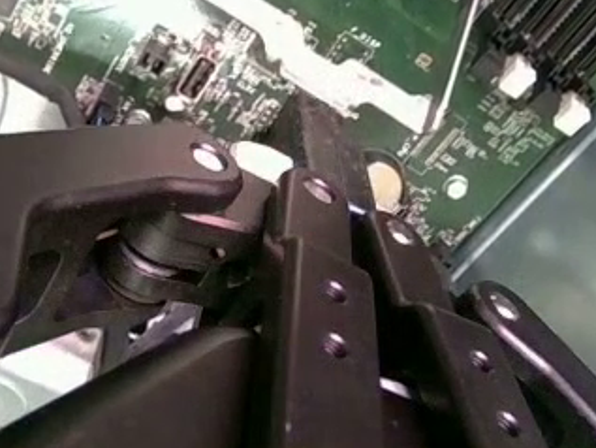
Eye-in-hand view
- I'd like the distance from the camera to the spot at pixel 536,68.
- 20.7 centimetres from the camera.
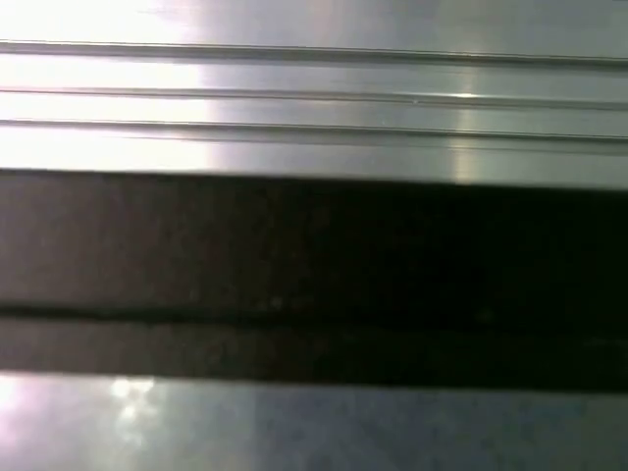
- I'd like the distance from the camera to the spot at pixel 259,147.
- 19.8 centimetres from the camera.
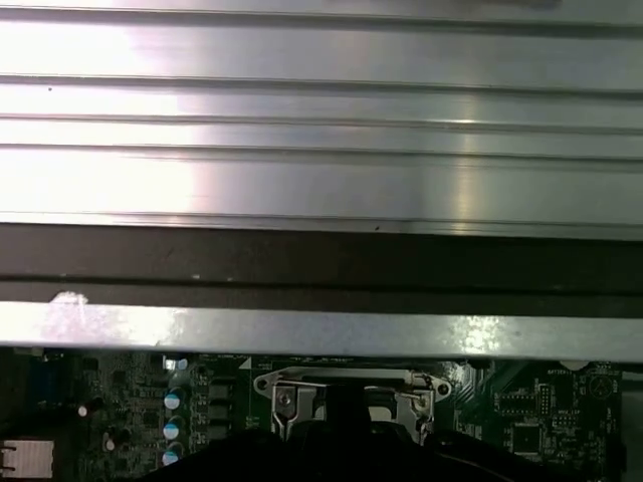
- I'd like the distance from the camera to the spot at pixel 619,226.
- 23.3 centimetres from the camera.
